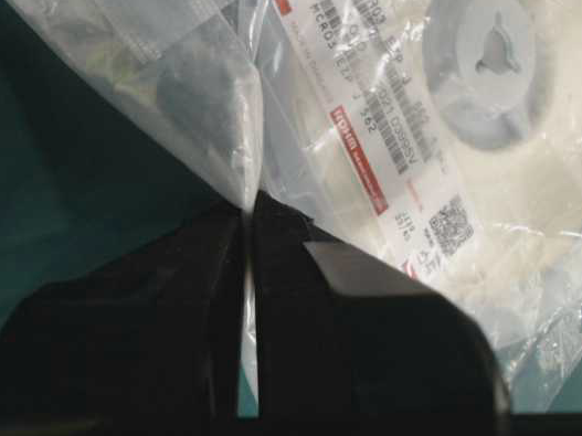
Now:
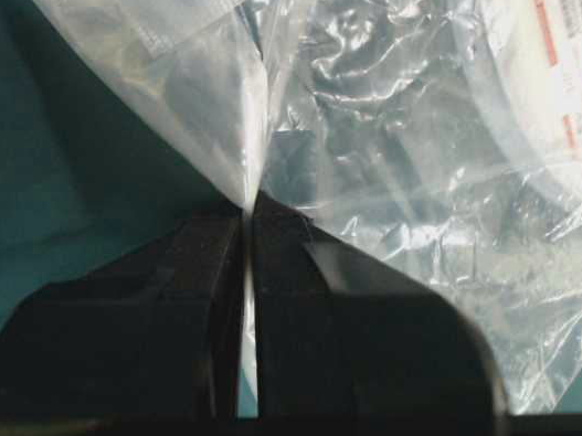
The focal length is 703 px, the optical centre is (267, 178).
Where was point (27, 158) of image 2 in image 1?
[11, 164]
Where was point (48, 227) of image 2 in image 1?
[33, 230]
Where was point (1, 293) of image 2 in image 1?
out of view
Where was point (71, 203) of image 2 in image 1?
[54, 206]
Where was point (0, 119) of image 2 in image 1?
out of view
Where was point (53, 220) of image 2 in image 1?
[38, 222]
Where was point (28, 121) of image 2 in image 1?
[11, 130]
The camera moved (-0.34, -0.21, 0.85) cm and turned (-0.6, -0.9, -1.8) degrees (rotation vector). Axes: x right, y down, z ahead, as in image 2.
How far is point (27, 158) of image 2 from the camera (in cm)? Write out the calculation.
Match in image 1: (11, 164)
Lens distortion: small
With the camera's turn undone = (11, 164) rotated by (0.6, 0.9, 1.8) degrees = (24, 149)
Shift in y = 149 - 158 = -9 px, too small to triangulate
Depth by eye: about 13.3 cm
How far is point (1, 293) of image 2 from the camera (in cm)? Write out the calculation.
Match in image 1: out of view, so can't triangulate
Depth by eye: about 13.3 cm
